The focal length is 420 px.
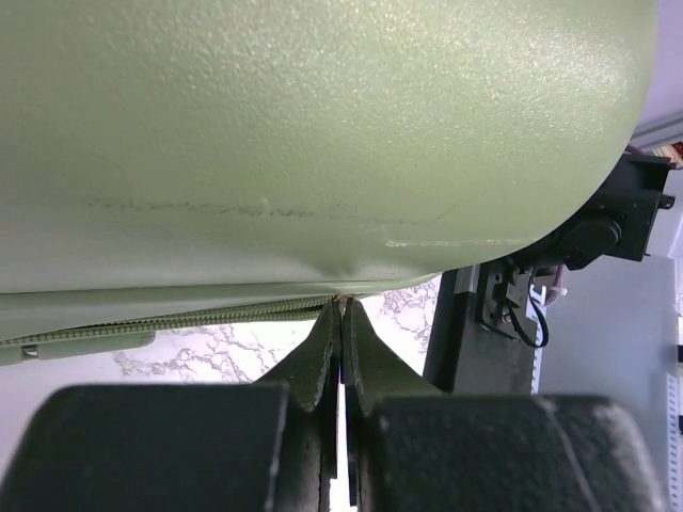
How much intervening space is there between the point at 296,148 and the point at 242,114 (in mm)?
11

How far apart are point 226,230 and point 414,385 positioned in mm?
46

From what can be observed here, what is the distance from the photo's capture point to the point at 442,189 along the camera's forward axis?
9.2 centimetres

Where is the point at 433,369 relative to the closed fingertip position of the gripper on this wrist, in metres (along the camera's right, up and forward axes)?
(0.080, -0.083, 0.228)

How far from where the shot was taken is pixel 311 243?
9.5 centimetres

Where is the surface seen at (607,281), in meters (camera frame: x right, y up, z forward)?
(0.373, -0.034, 0.594)

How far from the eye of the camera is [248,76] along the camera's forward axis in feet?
0.198

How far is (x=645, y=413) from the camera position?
0.594 meters

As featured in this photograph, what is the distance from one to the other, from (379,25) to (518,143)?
0.043m

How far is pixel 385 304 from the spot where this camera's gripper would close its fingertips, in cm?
20.3

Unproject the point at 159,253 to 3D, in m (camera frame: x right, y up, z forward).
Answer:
(-0.038, 0.001, 0.083)

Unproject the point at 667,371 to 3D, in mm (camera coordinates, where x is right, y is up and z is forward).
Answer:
(513, -183, 663)

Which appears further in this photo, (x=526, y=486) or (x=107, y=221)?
(x=107, y=221)

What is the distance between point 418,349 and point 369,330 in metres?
0.262

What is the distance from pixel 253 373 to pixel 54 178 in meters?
0.230

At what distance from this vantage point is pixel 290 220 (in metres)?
0.084

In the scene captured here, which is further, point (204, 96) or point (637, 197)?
point (637, 197)

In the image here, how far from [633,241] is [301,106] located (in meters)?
0.360

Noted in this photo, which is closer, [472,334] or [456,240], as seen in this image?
[456,240]

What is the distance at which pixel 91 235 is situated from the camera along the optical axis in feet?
0.241

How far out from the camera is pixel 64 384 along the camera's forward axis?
215mm

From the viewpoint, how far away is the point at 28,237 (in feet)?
0.232

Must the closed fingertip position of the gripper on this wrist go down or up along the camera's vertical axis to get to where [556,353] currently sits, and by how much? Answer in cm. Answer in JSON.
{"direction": "down", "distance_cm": 9.4}

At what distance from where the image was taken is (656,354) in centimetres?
65.0

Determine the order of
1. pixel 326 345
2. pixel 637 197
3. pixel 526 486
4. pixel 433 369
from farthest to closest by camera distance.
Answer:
pixel 433 369 > pixel 637 197 > pixel 326 345 > pixel 526 486

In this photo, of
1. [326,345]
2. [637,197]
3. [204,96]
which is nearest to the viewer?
[204,96]

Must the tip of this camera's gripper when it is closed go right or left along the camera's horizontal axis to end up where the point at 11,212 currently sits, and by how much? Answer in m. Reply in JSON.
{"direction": "left", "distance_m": 0.051}
